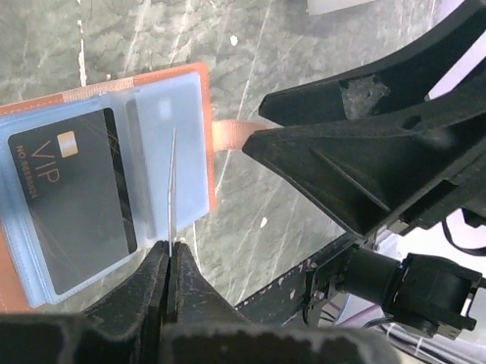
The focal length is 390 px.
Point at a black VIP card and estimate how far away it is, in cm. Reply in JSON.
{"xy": [67, 160], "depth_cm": 18.0}
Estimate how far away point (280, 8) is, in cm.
28.8
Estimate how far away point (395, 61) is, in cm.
20.4
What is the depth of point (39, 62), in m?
0.172
